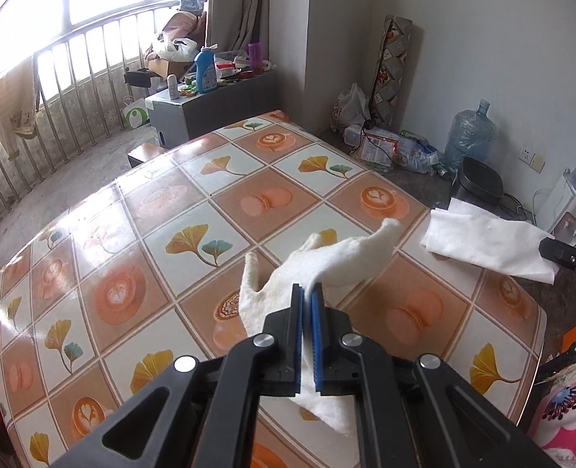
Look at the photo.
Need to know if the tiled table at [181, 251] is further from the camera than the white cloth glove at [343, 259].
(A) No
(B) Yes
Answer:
B
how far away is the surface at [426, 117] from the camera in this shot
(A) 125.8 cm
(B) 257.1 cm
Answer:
A
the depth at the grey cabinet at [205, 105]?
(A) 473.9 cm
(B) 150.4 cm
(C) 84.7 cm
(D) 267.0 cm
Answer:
C
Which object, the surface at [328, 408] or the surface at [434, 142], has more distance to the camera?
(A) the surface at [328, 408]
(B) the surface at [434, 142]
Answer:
B
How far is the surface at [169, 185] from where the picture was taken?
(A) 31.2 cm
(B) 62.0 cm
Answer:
A
